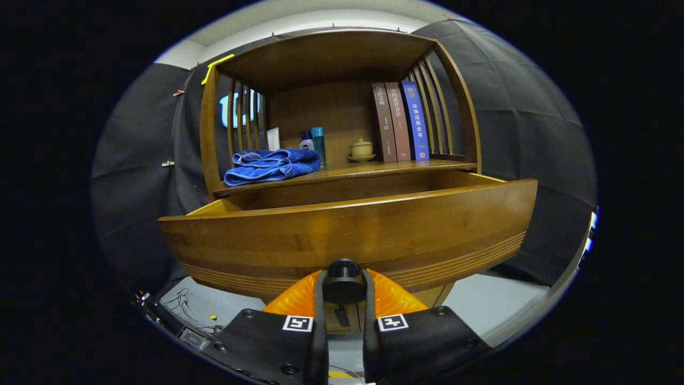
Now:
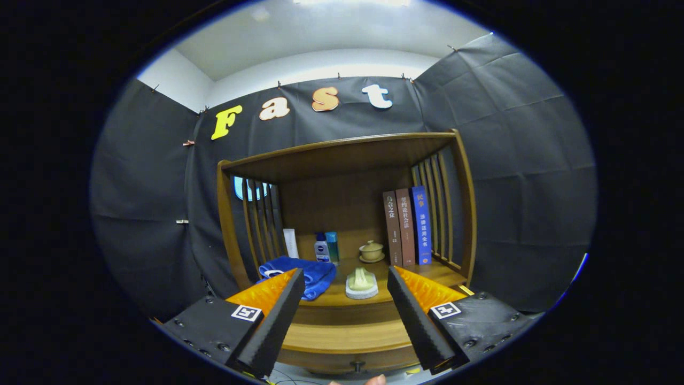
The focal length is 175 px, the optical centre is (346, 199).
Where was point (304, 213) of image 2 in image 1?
[290, 117]
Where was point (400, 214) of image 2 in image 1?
[391, 103]
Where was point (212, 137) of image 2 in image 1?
[203, 82]
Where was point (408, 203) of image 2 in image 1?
[399, 94]
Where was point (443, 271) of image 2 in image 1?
[444, 160]
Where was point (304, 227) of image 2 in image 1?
[290, 132]
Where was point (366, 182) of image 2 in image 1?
[355, 88]
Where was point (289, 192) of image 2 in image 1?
[277, 101]
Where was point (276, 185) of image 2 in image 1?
[264, 96]
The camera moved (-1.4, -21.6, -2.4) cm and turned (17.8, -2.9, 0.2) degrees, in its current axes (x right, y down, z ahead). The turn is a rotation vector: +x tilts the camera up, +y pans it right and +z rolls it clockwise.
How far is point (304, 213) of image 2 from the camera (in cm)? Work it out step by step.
Same point in image 1: (290, 117)
Lens distortion: too large to triangulate
Depth ≈ 67.0 cm
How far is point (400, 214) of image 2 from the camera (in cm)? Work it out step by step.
Same point in image 1: (391, 103)
Lens distortion: too large to triangulate
Depth ≈ 49.0 cm
